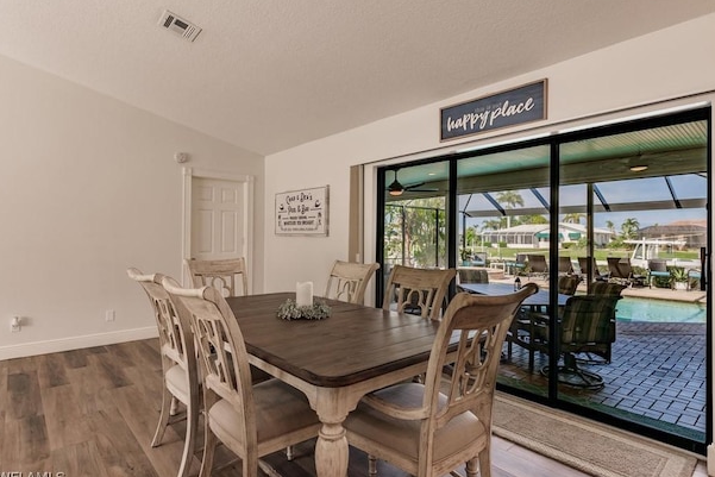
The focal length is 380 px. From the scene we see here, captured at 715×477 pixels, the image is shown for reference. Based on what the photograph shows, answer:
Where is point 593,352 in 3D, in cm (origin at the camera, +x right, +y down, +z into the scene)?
(167, 81, 270)

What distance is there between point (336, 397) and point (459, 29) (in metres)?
2.20

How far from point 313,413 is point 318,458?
1.06 ft

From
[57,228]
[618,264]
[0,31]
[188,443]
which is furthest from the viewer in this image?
[57,228]

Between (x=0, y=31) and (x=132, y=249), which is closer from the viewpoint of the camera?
(x=0, y=31)

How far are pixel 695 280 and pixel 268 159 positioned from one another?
487 cm

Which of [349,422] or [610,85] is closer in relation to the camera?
[349,422]

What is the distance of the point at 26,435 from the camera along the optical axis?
2.36 metres

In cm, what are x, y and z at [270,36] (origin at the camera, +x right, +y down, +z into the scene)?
(-62, -145, 277)

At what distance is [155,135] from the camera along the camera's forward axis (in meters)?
4.66

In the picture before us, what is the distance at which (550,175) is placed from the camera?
277 centimetres

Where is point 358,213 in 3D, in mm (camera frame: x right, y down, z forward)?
(15, -269, 4137)

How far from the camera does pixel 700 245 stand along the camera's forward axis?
220 centimetres

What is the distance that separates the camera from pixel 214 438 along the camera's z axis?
1.74 meters

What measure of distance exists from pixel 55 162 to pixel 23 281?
4.10 ft

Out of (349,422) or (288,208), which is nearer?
(349,422)

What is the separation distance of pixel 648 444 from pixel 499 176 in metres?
2.01

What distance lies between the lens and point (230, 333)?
1.36 m

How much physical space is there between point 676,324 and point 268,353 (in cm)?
251

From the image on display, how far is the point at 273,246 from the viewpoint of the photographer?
17.9ft

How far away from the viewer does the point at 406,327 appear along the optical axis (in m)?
1.93

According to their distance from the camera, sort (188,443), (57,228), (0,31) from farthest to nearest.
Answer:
(57,228)
(0,31)
(188,443)

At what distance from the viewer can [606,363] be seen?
269 centimetres
